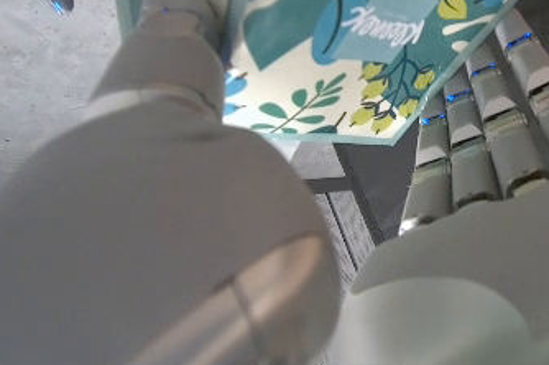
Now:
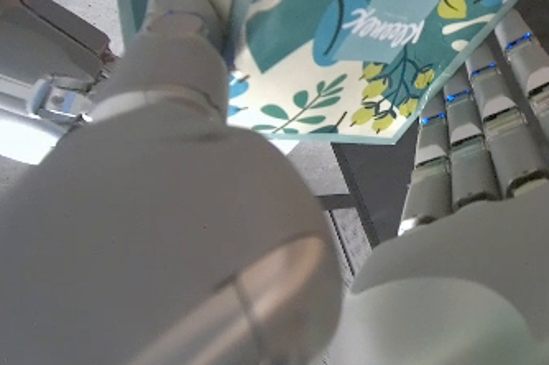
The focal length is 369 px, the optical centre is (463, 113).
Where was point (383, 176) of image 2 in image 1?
[377, 155]
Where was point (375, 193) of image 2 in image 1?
[369, 172]
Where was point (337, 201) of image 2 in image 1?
[333, 184]
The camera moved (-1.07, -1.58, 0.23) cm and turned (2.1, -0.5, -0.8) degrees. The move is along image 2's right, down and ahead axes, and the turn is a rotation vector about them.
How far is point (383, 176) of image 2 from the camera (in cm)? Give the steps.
In image 1: (377, 155)
Lens distortion: small
Corrected for the turn = (377, 155) rotated by (-2.1, 0.5, 0.8) degrees = (379, 167)
Shift in y = 167 - 176 = -9 px, too small to triangulate
Depth ≈ 87.9 cm
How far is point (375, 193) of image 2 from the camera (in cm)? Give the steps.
In image 1: (369, 172)
Lens distortion: small, but non-square pixels can throw off triangulation
Depth ≈ 89.1 cm
